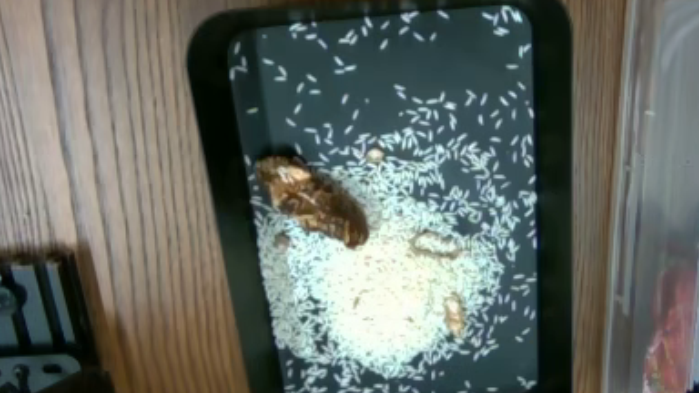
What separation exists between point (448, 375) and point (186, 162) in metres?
0.210

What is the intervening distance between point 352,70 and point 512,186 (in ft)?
0.372

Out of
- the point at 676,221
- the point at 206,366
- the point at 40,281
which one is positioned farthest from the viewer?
the point at 206,366

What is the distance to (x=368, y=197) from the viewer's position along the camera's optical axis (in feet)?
1.125

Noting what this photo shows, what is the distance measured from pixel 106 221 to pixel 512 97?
0.804 ft

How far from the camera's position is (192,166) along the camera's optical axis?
1.138ft

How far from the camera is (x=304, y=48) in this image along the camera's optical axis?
0.319 meters

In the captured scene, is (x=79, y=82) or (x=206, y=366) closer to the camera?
(x=79, y=82)

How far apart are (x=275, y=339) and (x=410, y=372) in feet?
0.291

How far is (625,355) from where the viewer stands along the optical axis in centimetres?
36.5

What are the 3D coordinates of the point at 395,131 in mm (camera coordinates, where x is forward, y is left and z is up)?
(330, -27, 36)

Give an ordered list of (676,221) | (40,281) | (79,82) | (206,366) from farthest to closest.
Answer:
(206,366) > (40,281) > (79,82) > (676,221)

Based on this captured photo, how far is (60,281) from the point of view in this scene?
0.362 m

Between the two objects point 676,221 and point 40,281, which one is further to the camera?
point 40,281

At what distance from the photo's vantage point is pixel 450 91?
1.056 ft

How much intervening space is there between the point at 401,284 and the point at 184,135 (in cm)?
15.3

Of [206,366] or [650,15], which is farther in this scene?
[206,366]

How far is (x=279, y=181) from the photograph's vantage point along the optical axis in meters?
0.333

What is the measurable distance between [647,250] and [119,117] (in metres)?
0.312

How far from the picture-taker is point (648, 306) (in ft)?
1.110

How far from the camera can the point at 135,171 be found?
350 millimetres

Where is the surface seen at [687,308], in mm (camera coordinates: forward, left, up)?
(297, -179, -59)

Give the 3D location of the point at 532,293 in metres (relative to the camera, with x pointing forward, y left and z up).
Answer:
(0.359, -0.114, -0.061)
